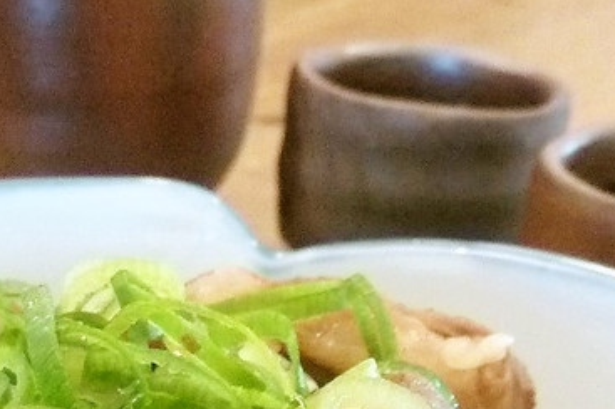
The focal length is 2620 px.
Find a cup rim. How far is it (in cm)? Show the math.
Pixel: (429, 106)
Endpoints: (294, 61), (568, 96)
Size in pixels = √((568 − 294)² + (96 − 61)²) = 276 px
Physical size ≈ 5.8 cm
Distance from the camera = focal length × physical size ÷ size in pixels = 2620 × 5.8 ÷ 276 = 55.1 cm
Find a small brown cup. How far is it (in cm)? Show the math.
Pixel: (409, 141)
Endpoints: (280, 160), (565, 121)
Size in pixels = √((565 − 280)² + (160 − 121)²) = 288 px
Physical size ≈ 5.8 cm
Distance from the camera = focal length × physical size ÷ size in pixels = 2620 × 5.8 ÷ 288 = 52.8 cm
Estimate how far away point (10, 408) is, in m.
0.411
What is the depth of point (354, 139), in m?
0.527
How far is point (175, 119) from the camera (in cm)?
56.2
